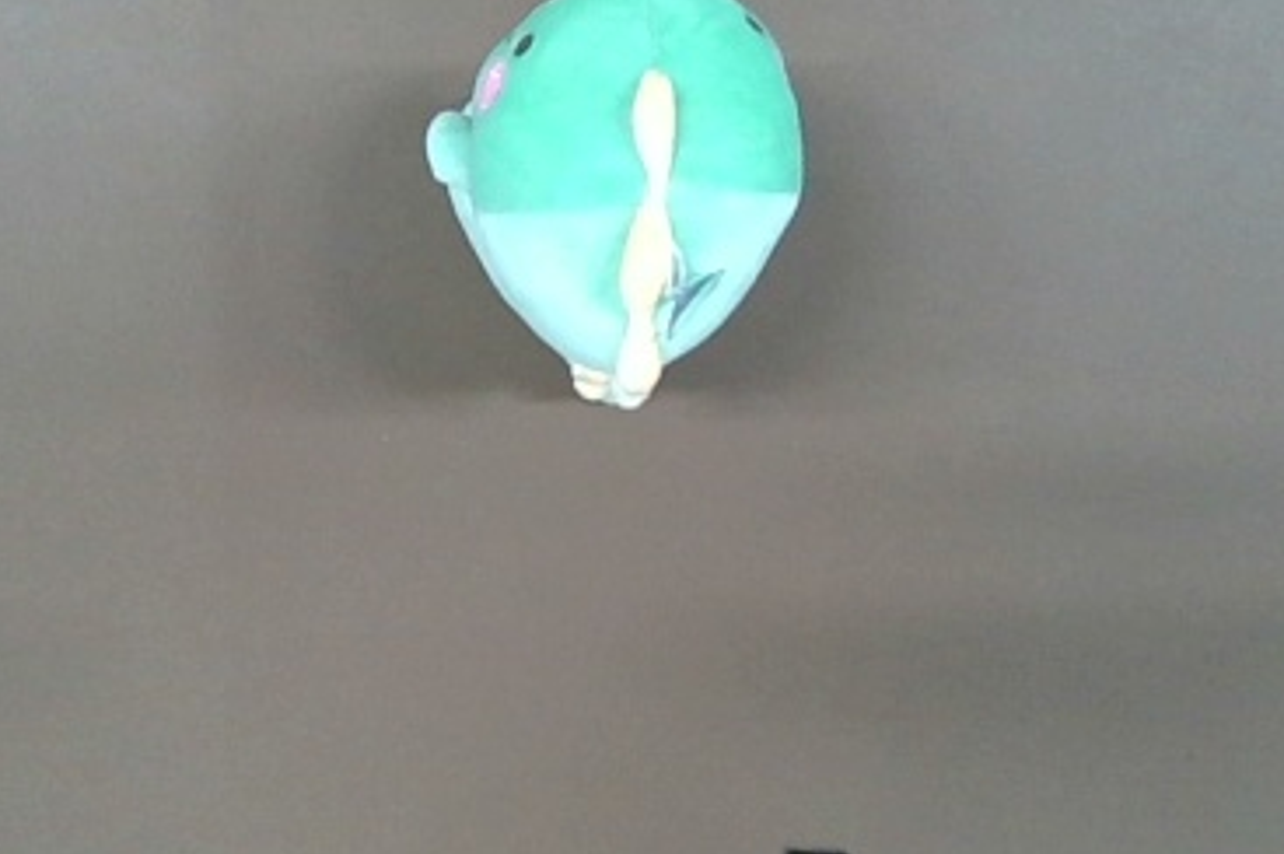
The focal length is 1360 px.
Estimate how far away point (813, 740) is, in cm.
60.4
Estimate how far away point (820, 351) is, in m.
0.57
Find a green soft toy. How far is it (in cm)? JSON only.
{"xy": [621, 159], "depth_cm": 38.4}
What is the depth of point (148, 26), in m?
0.56
